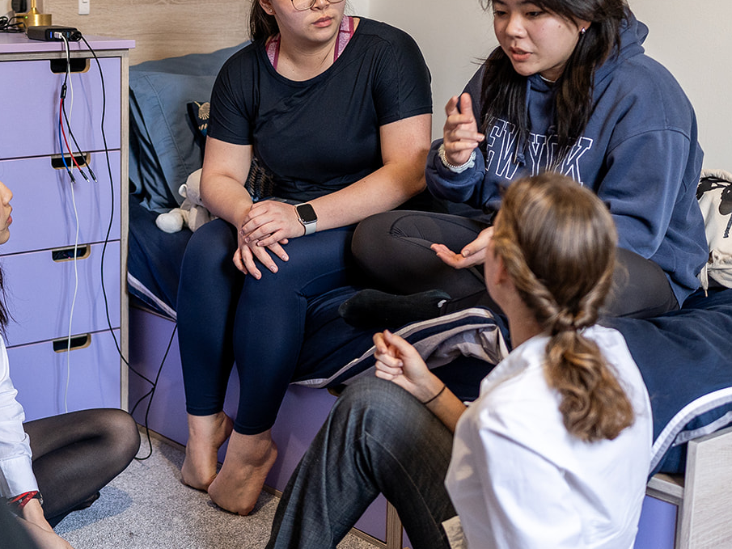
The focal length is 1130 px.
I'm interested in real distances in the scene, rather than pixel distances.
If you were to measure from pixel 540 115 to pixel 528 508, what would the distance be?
92cm

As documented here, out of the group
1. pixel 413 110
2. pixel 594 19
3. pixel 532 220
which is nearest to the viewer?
pixel 532 220

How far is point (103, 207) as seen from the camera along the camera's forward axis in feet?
7.67

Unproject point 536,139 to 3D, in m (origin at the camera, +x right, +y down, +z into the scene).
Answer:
(0.29, -0.23, 1.93)

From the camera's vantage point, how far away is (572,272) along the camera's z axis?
3.99 ft

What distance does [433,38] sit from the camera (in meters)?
2.93

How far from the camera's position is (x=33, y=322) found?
2261 millimetres

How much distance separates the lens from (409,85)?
2.18 metres

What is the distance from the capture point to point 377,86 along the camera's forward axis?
2187 millimetres

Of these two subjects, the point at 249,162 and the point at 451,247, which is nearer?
the point at 451,247

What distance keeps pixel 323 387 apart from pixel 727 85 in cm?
106

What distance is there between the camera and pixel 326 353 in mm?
2030

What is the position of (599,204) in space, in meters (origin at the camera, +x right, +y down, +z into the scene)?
(0.25, -0.08, 1.24)

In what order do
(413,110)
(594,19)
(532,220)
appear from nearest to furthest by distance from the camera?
(532,220), (594,19), (413,110)

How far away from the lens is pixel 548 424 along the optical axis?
120cm

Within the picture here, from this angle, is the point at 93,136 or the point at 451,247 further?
the point at 93,136

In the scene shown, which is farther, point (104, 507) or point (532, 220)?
point (104, 507)

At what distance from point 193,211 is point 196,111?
11.3 inches

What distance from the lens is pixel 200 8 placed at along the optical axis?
2.93 metres

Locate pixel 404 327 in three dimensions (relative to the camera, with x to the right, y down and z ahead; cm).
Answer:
(6, 8, 181)

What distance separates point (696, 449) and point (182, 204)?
4.27 feet

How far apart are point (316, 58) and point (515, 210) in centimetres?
107

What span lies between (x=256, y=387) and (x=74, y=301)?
0.50 metres
